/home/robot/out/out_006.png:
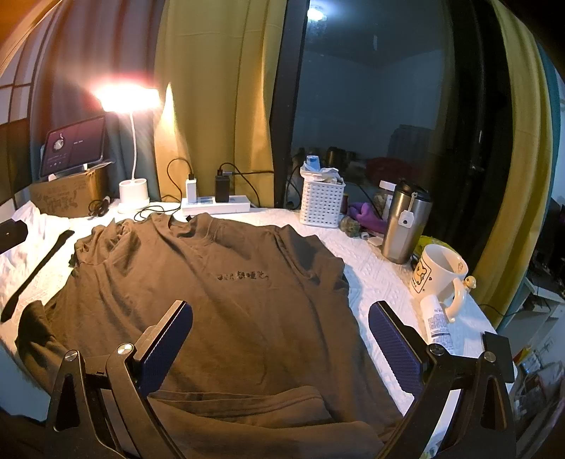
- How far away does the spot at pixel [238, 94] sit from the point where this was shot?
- 44.4 cm
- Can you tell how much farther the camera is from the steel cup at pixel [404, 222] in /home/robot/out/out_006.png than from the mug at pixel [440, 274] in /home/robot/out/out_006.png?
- 8.5 cm
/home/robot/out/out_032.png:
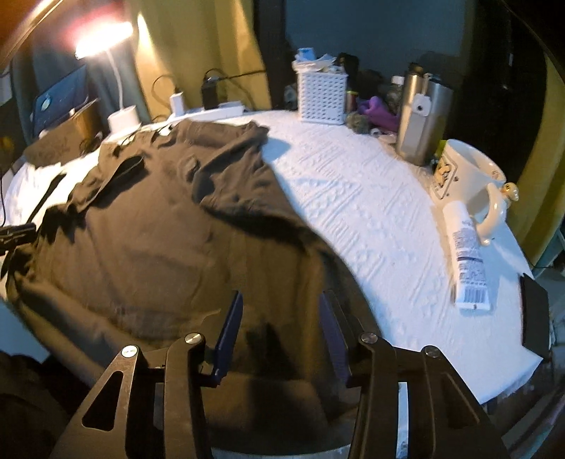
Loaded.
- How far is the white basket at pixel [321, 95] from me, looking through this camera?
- 35.6 cm
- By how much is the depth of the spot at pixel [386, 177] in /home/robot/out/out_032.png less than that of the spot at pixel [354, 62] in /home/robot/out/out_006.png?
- 21.6 cm
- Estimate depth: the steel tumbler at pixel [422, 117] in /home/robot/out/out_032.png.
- 22.4 cm
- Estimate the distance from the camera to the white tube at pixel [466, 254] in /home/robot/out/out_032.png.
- 15.2 cm
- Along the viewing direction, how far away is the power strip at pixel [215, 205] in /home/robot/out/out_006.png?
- 54.1 cm
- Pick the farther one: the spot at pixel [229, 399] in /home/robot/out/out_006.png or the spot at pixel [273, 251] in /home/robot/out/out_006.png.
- the spot at pixel [273, 251] in /home/robot/out/out_006.png
